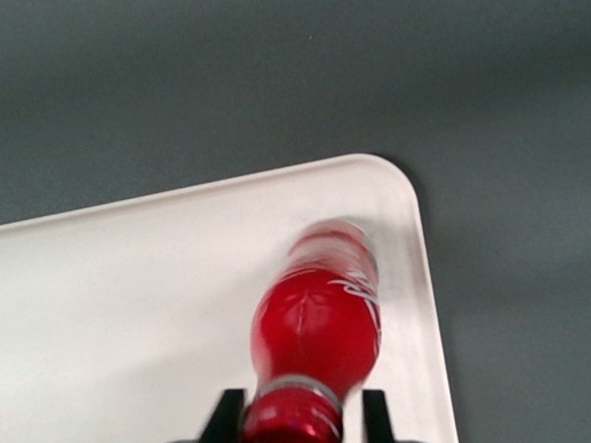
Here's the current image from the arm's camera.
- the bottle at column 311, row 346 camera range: 15.5 centimetres
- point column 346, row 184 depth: 30.7 centimetres
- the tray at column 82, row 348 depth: 34.0 centimetres
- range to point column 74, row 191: 32.9 centimetres
